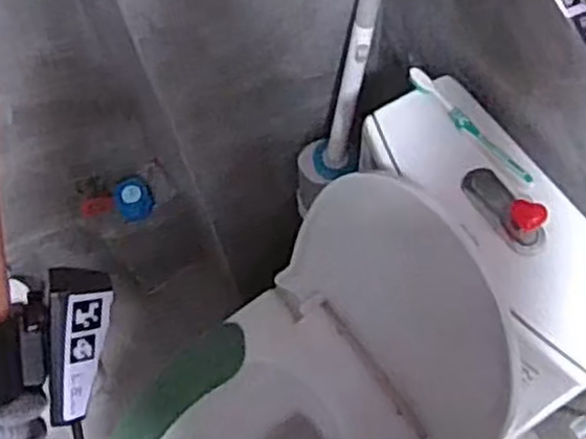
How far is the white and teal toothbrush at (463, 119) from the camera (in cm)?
84.5
